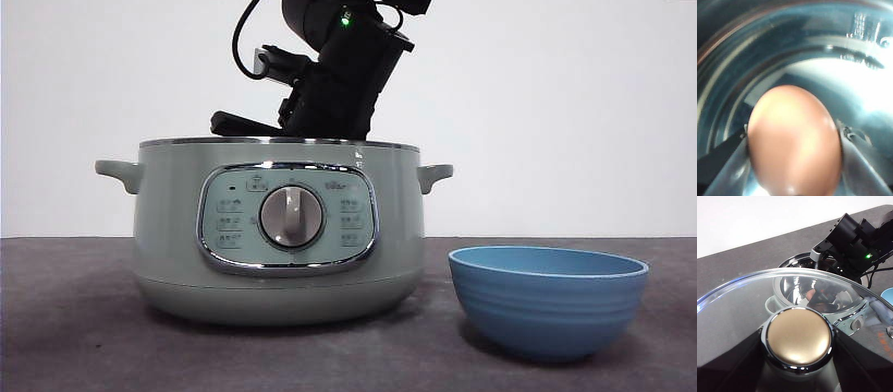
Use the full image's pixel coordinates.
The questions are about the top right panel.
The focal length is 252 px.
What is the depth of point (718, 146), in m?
0.119
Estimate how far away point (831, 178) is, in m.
0.122
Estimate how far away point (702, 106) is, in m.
0.159
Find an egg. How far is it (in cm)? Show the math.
Position in the image: (794, 141)
Endpoints: (748, 146), (841, 146)
Apparent size = 841 - 748 = 93 px
Physical size ≈ 4.8 cm
Distance from the camera = focal length × physical size / apparent size = 252 × 4.8 / 93 = 13.0 cm
